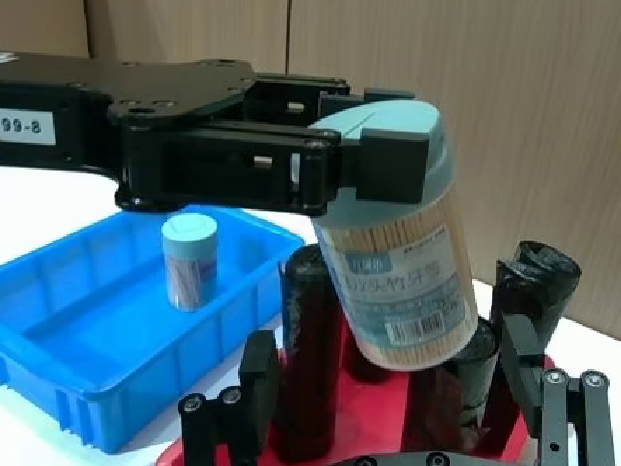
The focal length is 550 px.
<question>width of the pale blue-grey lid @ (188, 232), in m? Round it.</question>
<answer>0.05 meters</answer>
